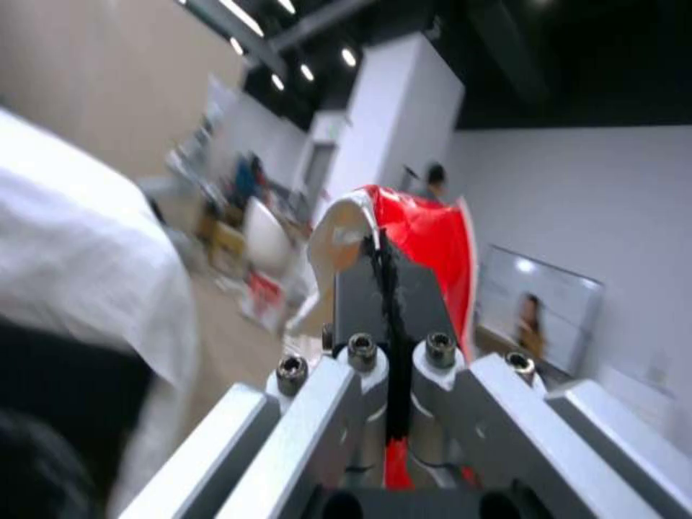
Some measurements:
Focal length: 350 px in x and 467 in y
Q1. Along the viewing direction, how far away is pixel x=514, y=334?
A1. Approximately 279.8 cm.

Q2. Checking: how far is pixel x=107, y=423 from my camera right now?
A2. Approximately 76.4 cm.

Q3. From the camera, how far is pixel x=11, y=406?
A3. Approximately 70.6 cm.

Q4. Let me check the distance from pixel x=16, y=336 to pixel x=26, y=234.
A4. Approximately 14.9 cm.

